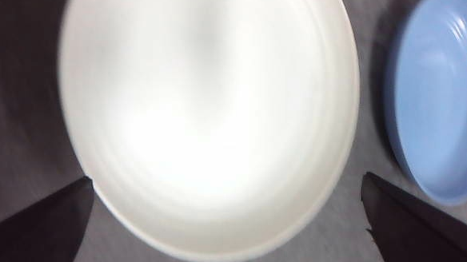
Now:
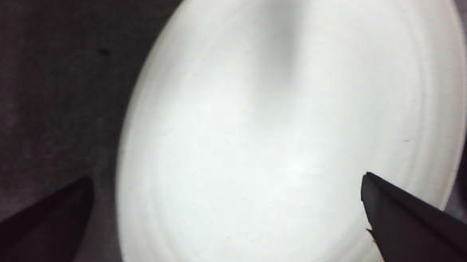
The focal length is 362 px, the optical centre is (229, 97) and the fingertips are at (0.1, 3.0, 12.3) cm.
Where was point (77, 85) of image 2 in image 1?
[32, 20]
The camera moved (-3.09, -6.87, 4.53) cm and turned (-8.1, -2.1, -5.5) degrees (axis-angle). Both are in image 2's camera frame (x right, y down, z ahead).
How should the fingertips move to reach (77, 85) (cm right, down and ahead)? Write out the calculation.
In image 1: (32, 20)
Lens distortion: small
Without the rotation = (32, 20) rotated by (8.1, 2.1, 5.5) degrees = (51, -52)
Shift in y = -52 − 85 = -137 px
Pixels from centre = -52 − 97 = -149 px
Depth = (focal length × move down − pixels from centre × move ahead) ÷ shift = (362 × (-6.87) − (-149) × 4.53) ÷ (-137) = (-2486.94 − (-674.97)) ÷ (-137) = -1811.97 ÷ (-137) = 13.2 cm
Right of the camera = (x − centre x) × depth ÷ focal length = (77 − 229) × 13.2 ÷ 362 = -5.5 cm
Down from the camera = (y − centre y) × depth ÷ focal length = (85 − 97) × 13.2 ÷ 362 = -0.4 cm
From the fingertips = (right, down, depth) − fingertips = (-5.5, -0.4, 13.2) − (0.1, 3.0, 12.3) = (-5.6, -3.4, 0.9) cm
Between the fingers? no
